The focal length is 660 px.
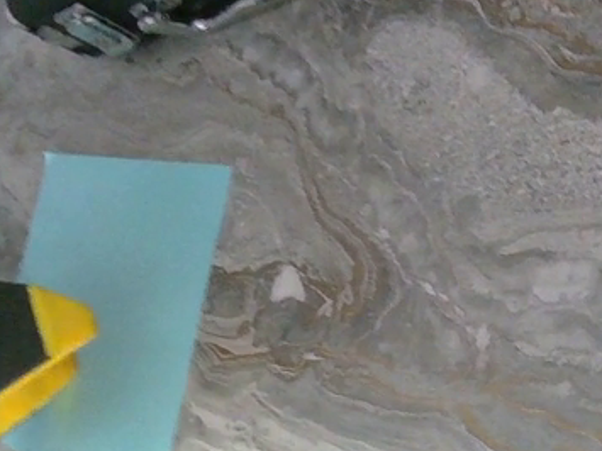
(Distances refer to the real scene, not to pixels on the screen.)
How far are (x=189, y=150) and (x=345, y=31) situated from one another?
0.383ft

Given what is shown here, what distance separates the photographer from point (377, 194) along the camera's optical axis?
291 millimetres

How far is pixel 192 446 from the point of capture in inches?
13.22

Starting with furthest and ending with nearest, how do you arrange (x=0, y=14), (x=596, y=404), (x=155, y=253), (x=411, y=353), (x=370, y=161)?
(x=0, y=14)
(x=155, y=253)
(x=370, y=161)
(x=411, y=353)
(x=596, y=404)

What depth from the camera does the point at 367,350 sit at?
0.277 m

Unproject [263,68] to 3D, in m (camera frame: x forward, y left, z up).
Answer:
(0.360, 0.018, 0.082)

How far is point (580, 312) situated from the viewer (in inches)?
8.60

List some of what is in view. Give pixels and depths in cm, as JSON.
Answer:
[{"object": "sheet", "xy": [119, 314], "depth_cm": 40.1}]

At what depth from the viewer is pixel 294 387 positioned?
299mm

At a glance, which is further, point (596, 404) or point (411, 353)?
point (411, 353)

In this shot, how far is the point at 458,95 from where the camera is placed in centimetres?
27.3

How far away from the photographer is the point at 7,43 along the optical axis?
0.581 m

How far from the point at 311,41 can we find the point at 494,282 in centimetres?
16.3

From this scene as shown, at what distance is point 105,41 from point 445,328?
275mm

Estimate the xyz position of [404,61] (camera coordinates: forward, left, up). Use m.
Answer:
(0.296, -0.046, 0.073)

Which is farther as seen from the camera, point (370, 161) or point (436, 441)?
point (370, 161)

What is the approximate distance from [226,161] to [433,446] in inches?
7.46

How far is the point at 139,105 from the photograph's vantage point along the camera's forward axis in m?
0.431
